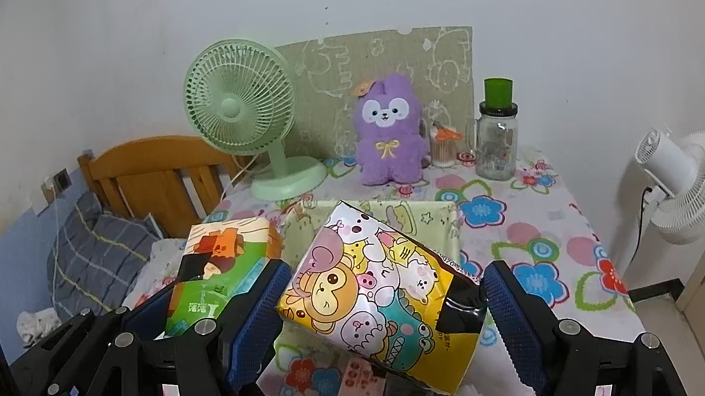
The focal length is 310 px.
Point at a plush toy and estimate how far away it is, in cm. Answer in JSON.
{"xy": [387, 135], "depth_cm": 56.3}
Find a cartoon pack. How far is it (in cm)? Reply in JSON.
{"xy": [384, 300], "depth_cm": 9.9}
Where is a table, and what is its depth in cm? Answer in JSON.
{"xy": [554, 241], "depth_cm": 39.2}
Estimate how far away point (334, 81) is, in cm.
64.3
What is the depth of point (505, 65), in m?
0.583
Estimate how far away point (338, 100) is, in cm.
66.3
